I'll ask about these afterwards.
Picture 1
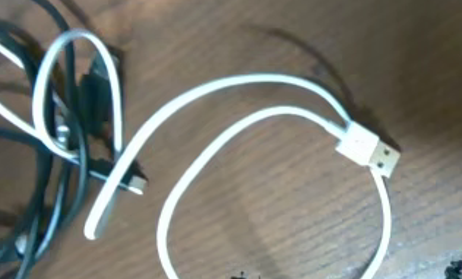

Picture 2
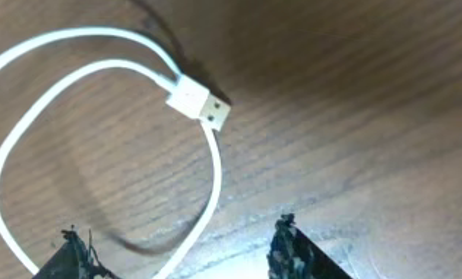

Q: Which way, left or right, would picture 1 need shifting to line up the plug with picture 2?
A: left
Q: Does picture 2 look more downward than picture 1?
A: yes
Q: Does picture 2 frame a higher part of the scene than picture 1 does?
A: no
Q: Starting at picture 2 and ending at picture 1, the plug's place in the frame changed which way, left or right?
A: right
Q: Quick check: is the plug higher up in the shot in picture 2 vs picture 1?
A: yes
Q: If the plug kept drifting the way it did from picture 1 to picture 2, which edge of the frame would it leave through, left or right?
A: left
